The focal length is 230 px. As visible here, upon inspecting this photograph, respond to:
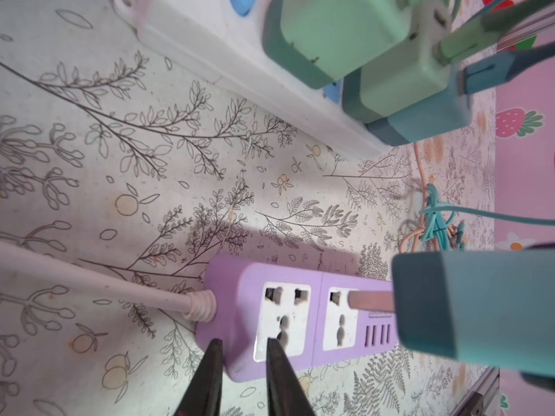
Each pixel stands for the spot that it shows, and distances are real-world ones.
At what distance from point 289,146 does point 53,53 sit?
12.1cm

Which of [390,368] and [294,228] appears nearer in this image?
[294,228]

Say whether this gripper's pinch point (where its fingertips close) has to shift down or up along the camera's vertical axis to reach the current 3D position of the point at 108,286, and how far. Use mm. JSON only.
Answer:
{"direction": "up", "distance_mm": 26}

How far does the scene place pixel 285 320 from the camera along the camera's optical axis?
111mm

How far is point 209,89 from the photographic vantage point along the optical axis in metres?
0.118

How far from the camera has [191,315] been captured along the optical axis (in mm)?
94

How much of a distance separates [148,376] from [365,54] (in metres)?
0.159

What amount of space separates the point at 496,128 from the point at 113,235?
2.746 ft

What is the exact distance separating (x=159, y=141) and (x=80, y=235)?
4.9cm

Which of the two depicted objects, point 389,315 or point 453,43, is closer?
point 453,43

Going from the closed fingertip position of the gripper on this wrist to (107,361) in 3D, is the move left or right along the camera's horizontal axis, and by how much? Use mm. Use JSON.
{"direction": "left", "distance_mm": 57}

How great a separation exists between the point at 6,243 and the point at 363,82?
170mm

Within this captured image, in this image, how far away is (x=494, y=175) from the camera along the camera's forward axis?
59.5cm

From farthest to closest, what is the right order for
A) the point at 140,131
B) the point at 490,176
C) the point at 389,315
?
the point at 490,176 > the point at 389,315 > the point at 140,131

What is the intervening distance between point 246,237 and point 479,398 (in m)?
0.558

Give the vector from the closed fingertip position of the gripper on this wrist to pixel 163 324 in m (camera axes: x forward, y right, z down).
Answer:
(0.007, -0.040, -0.003)

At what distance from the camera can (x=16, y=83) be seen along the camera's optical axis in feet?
0.228

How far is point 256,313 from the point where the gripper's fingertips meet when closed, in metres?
0.013

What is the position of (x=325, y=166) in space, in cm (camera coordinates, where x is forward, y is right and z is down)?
(18.2, 3.4, -2.9)

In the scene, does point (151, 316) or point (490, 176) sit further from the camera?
point (490, 176)

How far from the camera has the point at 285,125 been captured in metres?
0.155

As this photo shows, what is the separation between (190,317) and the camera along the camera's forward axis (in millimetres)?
94

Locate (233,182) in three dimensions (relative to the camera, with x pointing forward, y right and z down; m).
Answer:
(0.127, -0.025, -0.013)

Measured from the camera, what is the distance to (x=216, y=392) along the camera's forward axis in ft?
0.220

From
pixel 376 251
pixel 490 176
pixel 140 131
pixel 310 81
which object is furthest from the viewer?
pixel 490 176

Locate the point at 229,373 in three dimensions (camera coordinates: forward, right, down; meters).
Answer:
(0.089, -0.020, 0.062)

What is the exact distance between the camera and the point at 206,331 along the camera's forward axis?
0.101m
